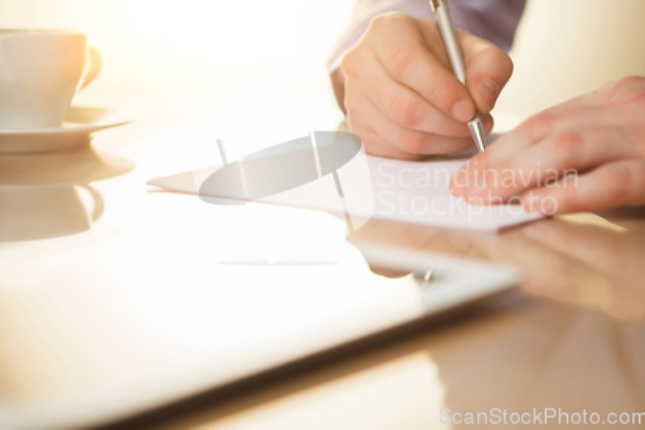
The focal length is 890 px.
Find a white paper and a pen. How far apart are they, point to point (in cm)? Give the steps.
White paper: at (381, 194), depth ≈ 54.7 cm
Pen: at (451, 43), depth ≈ 66.0 cm
Offset in the image plane ≈ 12.1 cm
Depth offset = 66.0 - 54.7 = 11.3 cm
Distance = sqrt(offset in the image plane^2 + depth offset^2) = sqrt(12.1^2 + 11.3^2) = 16.6 cm
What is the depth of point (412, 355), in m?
0.374
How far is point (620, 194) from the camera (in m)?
0.507
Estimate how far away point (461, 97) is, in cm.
61.4
